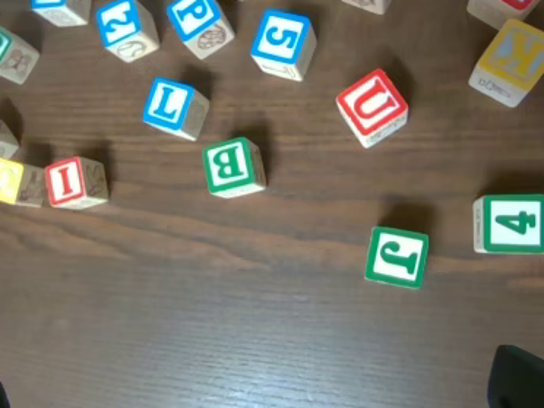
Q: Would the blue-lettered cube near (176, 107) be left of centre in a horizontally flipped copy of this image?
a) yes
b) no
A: b
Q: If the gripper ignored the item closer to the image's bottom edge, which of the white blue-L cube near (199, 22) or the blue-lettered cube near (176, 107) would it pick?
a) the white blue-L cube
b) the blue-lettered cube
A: a
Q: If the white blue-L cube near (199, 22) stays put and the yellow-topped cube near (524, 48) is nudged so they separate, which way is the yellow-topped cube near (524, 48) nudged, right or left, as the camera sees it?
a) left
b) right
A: b
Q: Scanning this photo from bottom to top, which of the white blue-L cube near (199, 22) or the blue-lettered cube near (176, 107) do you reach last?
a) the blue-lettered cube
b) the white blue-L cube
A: b
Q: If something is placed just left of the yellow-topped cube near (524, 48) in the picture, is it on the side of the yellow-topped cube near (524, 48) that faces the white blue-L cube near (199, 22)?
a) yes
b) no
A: a
